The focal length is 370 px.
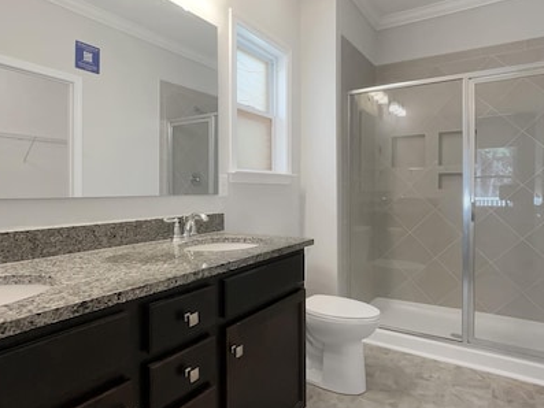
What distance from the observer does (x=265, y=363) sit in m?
1.35

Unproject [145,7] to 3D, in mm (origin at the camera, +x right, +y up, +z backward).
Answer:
(-528, 826, -1509)

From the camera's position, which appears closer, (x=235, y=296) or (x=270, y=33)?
(x=235, y=296)

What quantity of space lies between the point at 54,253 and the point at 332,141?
1816 millimetres

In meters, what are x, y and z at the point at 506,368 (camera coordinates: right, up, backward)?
(1.36, -0.96, -2.17)

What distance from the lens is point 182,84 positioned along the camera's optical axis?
169 centimetres

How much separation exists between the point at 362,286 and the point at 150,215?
1909 mm

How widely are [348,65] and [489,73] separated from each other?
0.94 meters

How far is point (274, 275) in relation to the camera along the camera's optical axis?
140cm

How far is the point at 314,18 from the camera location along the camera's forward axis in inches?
99.6

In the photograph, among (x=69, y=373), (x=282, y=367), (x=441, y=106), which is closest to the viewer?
(x=69, y=373)

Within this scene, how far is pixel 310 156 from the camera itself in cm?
258

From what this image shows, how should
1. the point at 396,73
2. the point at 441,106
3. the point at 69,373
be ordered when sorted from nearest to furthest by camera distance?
the point at 69,373, the point at 441,106, the point at 396,73

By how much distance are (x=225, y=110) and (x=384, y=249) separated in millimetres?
1881

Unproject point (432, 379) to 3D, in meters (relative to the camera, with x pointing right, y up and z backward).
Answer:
(0.91, -0.99, -2.11)

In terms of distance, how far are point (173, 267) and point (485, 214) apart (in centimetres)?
232

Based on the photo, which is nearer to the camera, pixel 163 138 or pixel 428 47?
pixel 163 138

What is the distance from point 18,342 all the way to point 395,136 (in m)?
2.79

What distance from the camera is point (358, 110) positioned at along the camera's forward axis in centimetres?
281

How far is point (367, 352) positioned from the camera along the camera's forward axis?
2.47 metres

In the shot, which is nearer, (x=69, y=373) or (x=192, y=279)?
(x=69, y=373)

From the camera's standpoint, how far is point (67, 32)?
127 centimetres

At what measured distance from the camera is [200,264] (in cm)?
109
